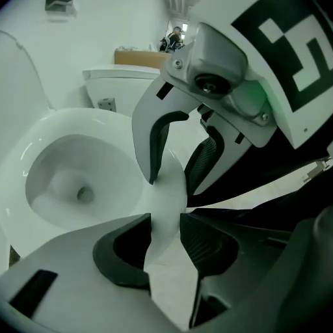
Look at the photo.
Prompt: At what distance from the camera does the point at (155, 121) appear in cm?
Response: 9.6 cm from the camera.

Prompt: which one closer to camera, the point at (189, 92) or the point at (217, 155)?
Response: The point at (189, 92) is closest.

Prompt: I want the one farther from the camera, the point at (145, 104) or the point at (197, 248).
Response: I'd go with the point at (145, 104).

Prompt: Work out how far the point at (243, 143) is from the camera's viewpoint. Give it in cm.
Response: The camera is 8.5 cm from the point at (243, 143).

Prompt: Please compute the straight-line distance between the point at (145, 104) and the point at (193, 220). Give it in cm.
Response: Straight line: 12.0 cm.

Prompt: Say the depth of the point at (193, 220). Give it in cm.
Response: I'd say 7.9 cm.

